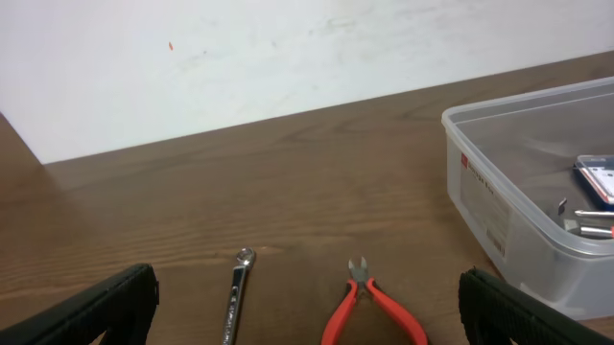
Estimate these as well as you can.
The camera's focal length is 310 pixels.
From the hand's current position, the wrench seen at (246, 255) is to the left.
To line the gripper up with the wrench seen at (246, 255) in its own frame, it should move 6.6 cm left and 15.0 cm down.
